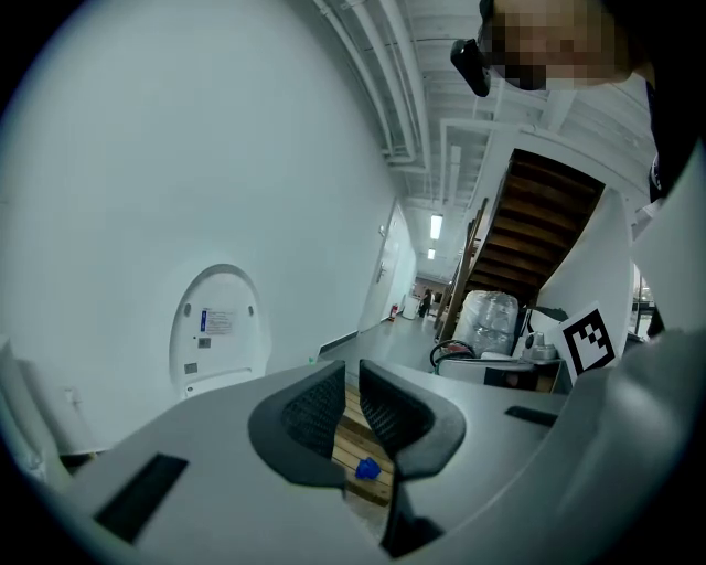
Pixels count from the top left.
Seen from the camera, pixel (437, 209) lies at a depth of 264.3 centimeters.
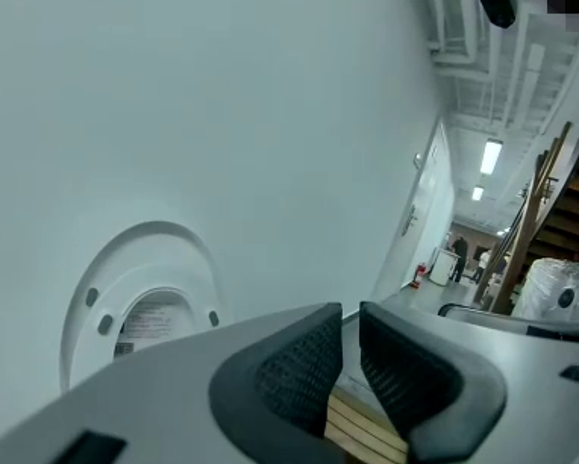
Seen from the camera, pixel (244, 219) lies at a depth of 74.0 centimeters.
